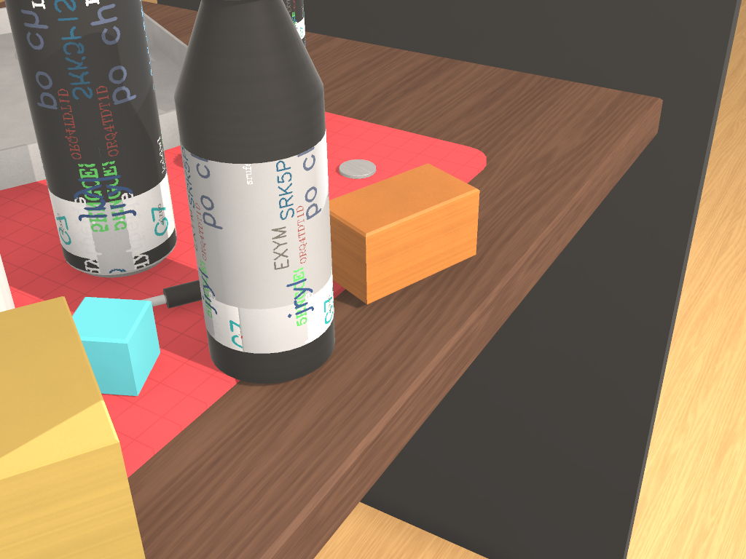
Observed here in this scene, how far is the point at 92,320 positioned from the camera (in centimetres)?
35.0

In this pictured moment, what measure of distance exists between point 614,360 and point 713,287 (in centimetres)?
82.8

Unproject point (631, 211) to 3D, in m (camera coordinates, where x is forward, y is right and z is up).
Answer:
(0.810, 0.227, 0.060)

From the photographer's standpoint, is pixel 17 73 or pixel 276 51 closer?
pixel 276 51

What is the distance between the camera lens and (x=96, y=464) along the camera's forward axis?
0.811 feet

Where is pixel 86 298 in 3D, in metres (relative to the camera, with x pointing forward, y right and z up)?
(0.362, -0.113, -0.008)

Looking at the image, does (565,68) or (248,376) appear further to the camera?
(565,68)

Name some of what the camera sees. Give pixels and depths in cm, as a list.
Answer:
- coin [357, 169]: 51.1 cm

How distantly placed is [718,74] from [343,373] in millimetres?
486

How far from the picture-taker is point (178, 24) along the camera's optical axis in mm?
744

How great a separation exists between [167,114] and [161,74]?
0.117 metres

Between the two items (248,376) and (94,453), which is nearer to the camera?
(94,453)

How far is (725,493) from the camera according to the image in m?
1.226

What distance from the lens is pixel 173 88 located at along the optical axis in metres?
0.612

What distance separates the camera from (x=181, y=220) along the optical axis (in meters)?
0.469

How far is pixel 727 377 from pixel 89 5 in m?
1.284

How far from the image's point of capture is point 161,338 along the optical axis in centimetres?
38.5

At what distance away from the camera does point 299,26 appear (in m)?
0.523
